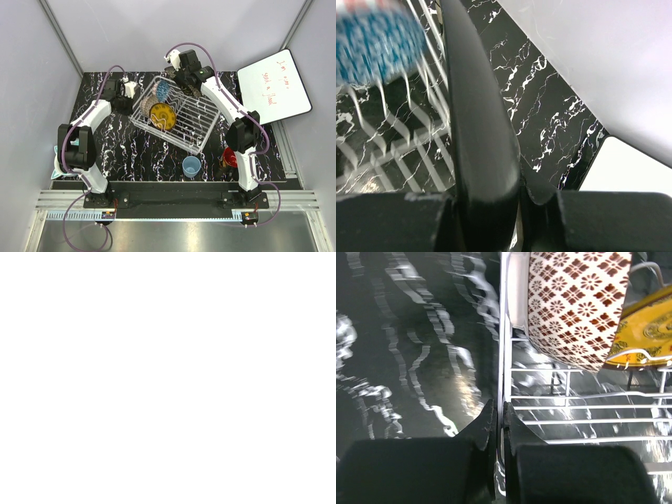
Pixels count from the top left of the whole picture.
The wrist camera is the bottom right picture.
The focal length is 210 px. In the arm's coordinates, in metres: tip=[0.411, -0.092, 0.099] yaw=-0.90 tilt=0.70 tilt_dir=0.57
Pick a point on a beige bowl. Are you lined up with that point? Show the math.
Beige bowl: at (578, 304)
Spot straight below the gripper: (496, 383)
Offset right in the picture ≈ 0.026 m
Offset up in the picture ≈ 0.061 m
Picture right, in the arm's axes = (cos(yaw), sin(yaw)) = (cos(-0.90), sin(-0.90)) = (0.622, -0.783)
Picture up, in the arm's axes = (-sin(yaw), cos(yaw)) = (0.783, 0.622)
Move = offset right × picture right + offset up × picture up = 0.026 × (0.622, -0.783) + 0.061 × (0.783, 0.622) = (0.064, 0.018) m
New position = tip + move = (0.411, -0.092) + (0.064, 0.018) = (0.475, -0.074) m
Length of the move = √(0.064² + 0.018²) = 0.066 m
Lined up (within 0.02 m)? 0.066 ≥ 0.02, so no
